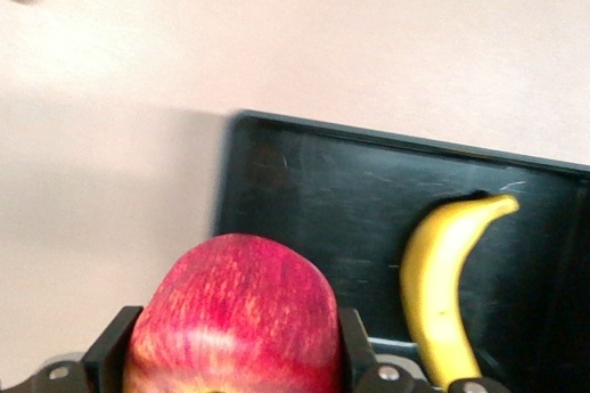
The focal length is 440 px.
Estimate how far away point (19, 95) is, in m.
0.371
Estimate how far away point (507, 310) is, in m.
0.399
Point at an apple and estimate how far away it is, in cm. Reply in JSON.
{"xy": [232, 361], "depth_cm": 11.3}
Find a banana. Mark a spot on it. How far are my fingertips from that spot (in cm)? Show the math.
Where the fingertips would meet: pixel (237, 340), depth ≈ 16.4 cm
Banana: pixel (440, 245), depth ≈ 35.1 cm
Forward = object depth − fingertip depth = 35.1 − 16.4 = 18.7 cm
Right of the fingertips ≈ 15.0 cm
Down from the fingertips ≈ -0.5 cm
Distance = √(forward² + right² + down²) = √(18.7² + 15.0² + (-0.5)²) = 24.0 cm
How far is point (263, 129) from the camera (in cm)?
37.3
